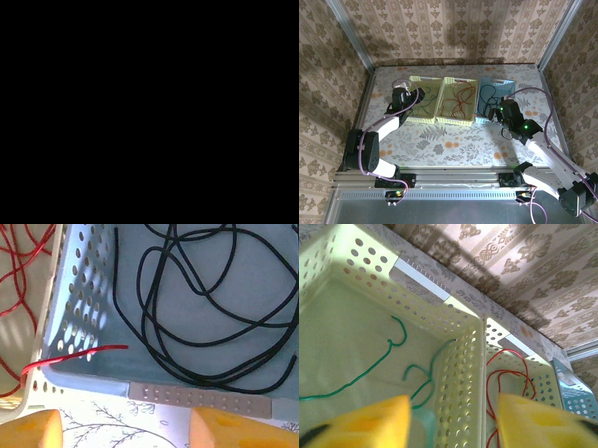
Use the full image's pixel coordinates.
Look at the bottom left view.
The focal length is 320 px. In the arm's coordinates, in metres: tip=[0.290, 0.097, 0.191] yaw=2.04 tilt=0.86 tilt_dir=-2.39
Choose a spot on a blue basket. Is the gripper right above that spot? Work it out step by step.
Blue basket: at (208, 398)
Where the gripper would land: (193, 425)
Gap right in the image ≈ 0.019 m
Gap up in the image ≈ 0.014 m
Image right, in the arm's axes = (cos(yaw), sin(yaw)) = (cos(2.04), sin(2.04)) = (-0.452, 0.892)
Image up, in the arm's axes = (-sin(yaw), cos(yaw)) = (-0.892, -0.452)
Move = gap right · image right + gap up · image up = 0.019 · (-0.452, 0.892) + 0.014 · (-0.892, -0.452) = (-0.021, 0.011) m
New position = tip + move = (0.290, 0.097) + (-0.021, 0.011) = (0.269, 0.108) m
Length of the move = √((-0.021)² + 0.011²) = 0.024 m
Lined up (within 0.02 m)? 0.024 ≥ 0.02, so no
